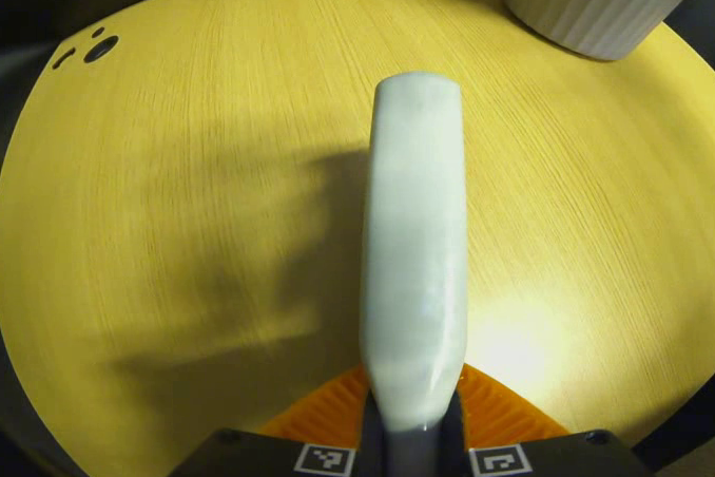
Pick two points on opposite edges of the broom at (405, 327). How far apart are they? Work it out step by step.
Actual span ~ 3.3 cm
Edge pixels: (360, 327), (466, 328)
Apparent span = sqrt((466 - 360)**2 + (328 - 327)**2) = 106 px
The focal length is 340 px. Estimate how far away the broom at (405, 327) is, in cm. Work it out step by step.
Distance = focal length * actual span / apparent span = 340 * 3.3 / 106 = 10.6 cm
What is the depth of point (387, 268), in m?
0.101
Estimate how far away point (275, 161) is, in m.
0.184
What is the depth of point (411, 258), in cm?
10.1
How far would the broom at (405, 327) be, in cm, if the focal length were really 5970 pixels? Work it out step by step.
Distance = focal length * actual span / apparent span = 5970 * 3.3 / 106 = 185.9 cm
